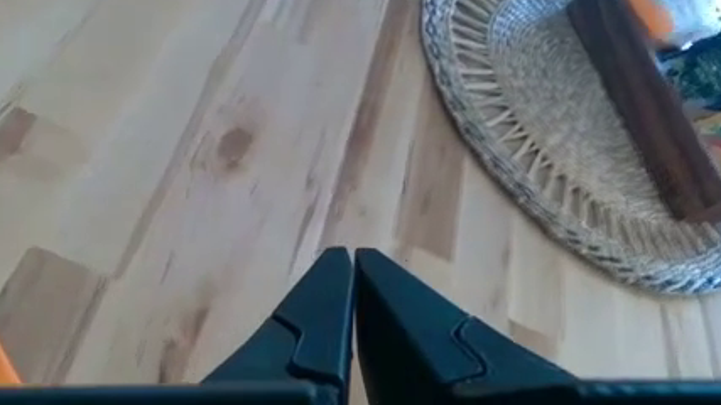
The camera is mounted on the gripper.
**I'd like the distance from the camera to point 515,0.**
Around 536 millimeters.

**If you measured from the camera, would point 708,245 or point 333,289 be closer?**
Point 333,289 is closer.

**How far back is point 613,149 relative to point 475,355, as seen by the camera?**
It's 424 millimeters deeper.

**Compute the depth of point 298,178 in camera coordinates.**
Maybe 326 millimeters.

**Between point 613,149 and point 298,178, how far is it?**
Estimated: 304 millimeters.

